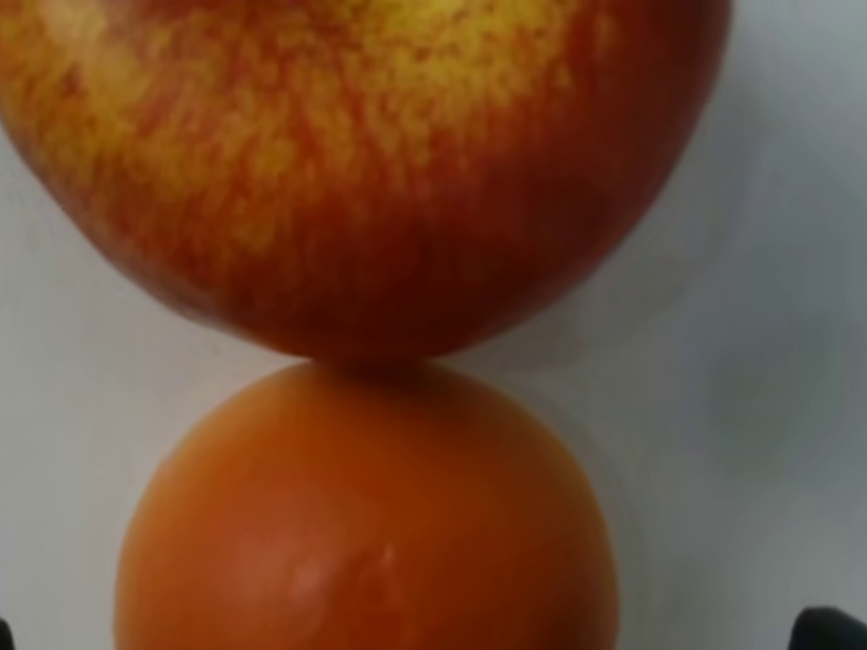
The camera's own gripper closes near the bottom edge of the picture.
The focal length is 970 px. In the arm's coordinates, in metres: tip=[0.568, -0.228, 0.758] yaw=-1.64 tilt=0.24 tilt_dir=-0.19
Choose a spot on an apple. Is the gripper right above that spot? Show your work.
Apple: at (346, 162)
Spot straight below the gripper: (406, 645)
Gap right in the image ~ -0.008 m
Gap up in the image ~ 0.056 m
Image right, in the arm's axes = (cos(yaw), sin(yaw)) = (cos(-1.64), sin(-1.64)) = (-0.069, -0.998)
Image up, in the arm's axes = (-sin(yaw), cos(yaw)) = (0.998, -0.069)
Move = gap right * image right + gap up * image up = -0.008 * (-0.069, -0.998) + 0.056 * (0.998, -0.069) = (0.056, 0.004) m
New position = tip + move = (0.568, -0.228) + (0.056, 0.004) = (0.624, -0.224) m
Distance to move = sqrt(0.056**2 + 0.004**2) = 0.056 m
Lined up (within 0.02 m)? 0.056 >= 0.02, so no
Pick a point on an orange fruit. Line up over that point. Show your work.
Orange fruit: at (369, 582)
Spot straight below the gripper: (406, 645)
Gap right in the image ~ -0.005 m
Gap up in the image ~ 0.014 m
Image right, in the arm's axes = (cos(yaw), sin(yaw)) = (cos(-1.64), sin(-1.64)) = (-0.069, -0.998)
Image up, in the arm's axes = (-sin(yaw), cos(yaw)) = (0.998, -0.069)
Move = gap right * image right + gap up * image up = -0.005 * (-0.069, -0.998) + 0.014 * (0.998, -0.069) = (0.014, 0.004) m
New position = tip + move = (0.568, -0.228) + (0.014, 0.004) = (0.582, -0.224) m
Distance to move = sqrt(0.014**2 + 0.004**2) = 0.015 m
Already lined up (within 0.02 m)? 0.015 < 0.02, so yes
